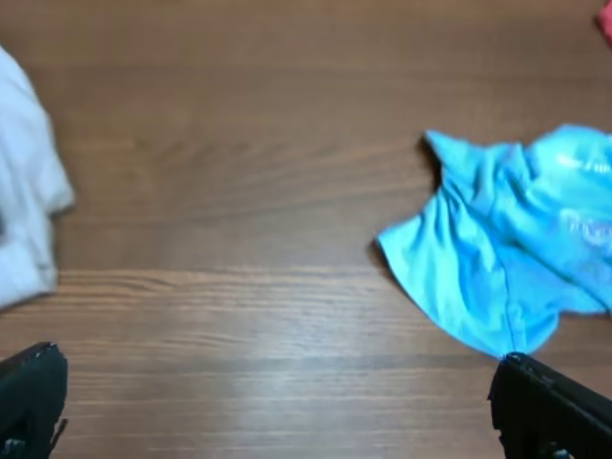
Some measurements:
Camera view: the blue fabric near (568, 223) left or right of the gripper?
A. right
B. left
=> A
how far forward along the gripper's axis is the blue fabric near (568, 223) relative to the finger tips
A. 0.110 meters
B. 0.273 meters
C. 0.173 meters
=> B
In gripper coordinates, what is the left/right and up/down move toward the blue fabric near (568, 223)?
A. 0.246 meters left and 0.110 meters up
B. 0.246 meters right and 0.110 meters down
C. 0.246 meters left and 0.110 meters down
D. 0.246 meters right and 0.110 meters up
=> B
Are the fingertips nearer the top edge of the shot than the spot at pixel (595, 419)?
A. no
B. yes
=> B
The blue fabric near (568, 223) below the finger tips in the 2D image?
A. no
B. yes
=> A
